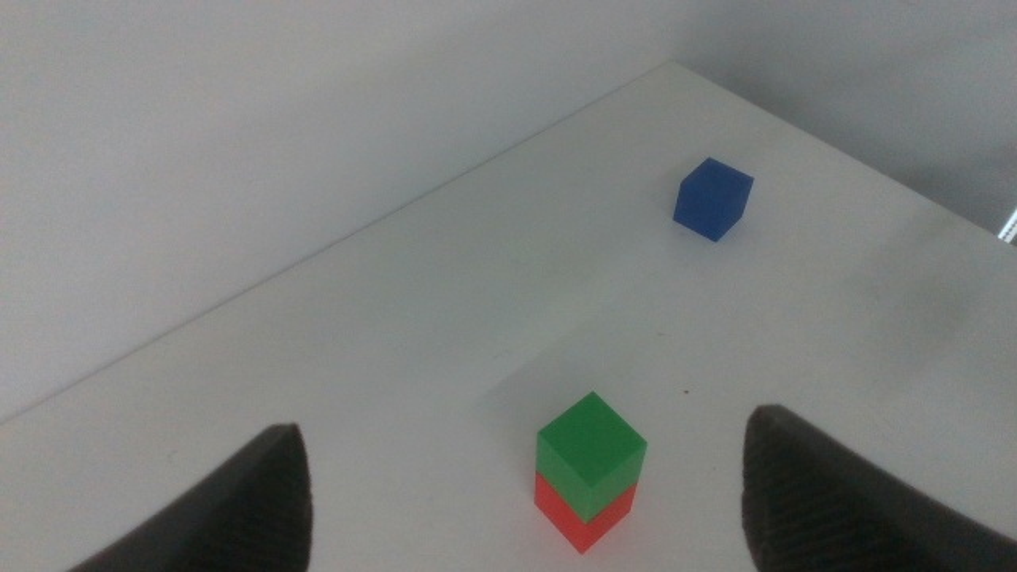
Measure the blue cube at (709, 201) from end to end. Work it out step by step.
True size ≈ 7.0 cm
Endpoints: (696, 230), (728, 165)
Apparent size = √((728 − 696)² + (230 − 165)²) = 72 px
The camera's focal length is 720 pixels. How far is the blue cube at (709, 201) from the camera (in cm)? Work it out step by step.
Depth = focal length × true size / apparent size = 720 × 7.0 / 72 = 70.0 cm
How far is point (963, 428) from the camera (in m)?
0.563
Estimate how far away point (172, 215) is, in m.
0.575
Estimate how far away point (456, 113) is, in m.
0.697
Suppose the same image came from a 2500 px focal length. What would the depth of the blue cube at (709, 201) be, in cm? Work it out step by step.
Depth = focal length × true size / apparent size = 2500 × 7.0 / 72 = 243.1 cm
